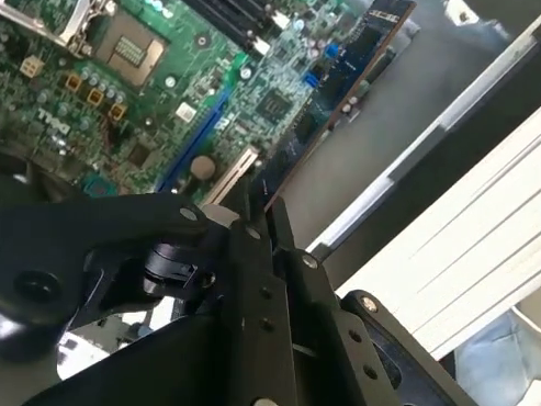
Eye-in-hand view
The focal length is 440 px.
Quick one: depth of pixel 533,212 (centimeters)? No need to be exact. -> 42 centimeters.
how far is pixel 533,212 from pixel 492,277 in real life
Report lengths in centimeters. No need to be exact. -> 8 centimeters.
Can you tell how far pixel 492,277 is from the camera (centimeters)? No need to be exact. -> 45 centimeters.
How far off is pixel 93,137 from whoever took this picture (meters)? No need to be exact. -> 0.35 meters.
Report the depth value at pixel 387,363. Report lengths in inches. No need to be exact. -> 4 inches.
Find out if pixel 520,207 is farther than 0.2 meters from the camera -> Yes.
